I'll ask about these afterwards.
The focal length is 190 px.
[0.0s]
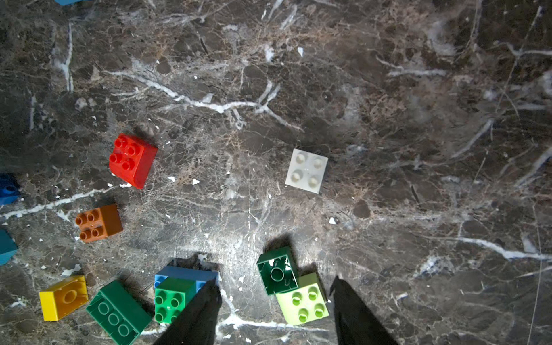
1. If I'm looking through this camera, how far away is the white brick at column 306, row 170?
6.9 inches
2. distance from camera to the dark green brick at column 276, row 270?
7.5 inches
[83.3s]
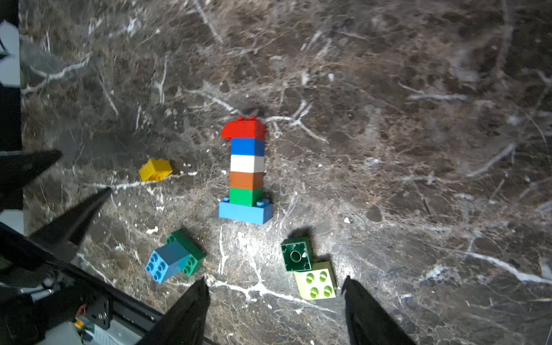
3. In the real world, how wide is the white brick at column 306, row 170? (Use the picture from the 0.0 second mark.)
1.3 inches
